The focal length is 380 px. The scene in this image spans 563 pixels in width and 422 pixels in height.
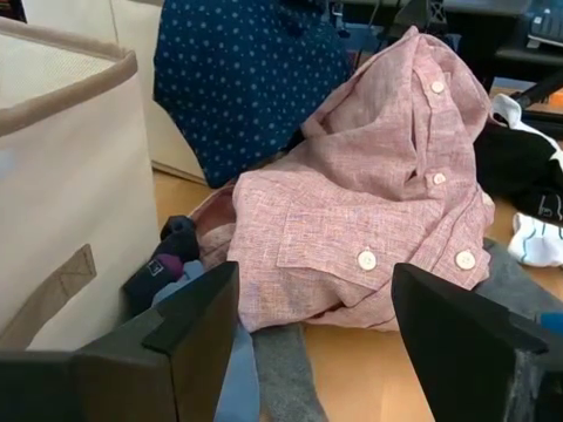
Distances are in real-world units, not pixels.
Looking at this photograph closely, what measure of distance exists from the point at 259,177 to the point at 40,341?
0.649ft

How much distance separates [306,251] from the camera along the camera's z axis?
261mm

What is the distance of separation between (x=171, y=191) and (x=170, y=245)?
186 mm

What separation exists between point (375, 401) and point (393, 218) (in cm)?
13.1

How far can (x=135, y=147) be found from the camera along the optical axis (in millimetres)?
234

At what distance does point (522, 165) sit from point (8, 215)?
0.52 m

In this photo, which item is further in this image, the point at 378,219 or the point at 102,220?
the point at 378,219

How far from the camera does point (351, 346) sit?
30.2 centimetres

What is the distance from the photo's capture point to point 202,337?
0.239 ft

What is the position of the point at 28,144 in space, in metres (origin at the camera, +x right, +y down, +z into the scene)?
(-0.109, -0.028, 0.159)

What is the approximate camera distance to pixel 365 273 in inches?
10.19

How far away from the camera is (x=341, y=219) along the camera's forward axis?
27.7 centimetres

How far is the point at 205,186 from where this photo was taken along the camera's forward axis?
1.600 feet

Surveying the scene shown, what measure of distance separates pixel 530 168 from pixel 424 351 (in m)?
0.48

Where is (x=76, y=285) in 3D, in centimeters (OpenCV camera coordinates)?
(-12.2, 4.4, 22.1)

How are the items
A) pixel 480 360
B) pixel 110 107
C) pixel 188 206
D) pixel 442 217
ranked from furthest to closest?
pixel 188 206 > pixel 442 217 > pixel 110 107 > pixel 480 360

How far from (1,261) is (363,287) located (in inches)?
8.10

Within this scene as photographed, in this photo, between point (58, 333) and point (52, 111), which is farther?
point (58, 333)

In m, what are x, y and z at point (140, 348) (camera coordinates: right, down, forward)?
(-0.022, 0.022, 0.059)

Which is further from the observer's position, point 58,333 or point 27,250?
point 58,333

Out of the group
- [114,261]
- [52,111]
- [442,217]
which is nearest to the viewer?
[52,111]

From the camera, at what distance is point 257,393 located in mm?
227

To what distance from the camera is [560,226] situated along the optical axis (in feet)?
1.44
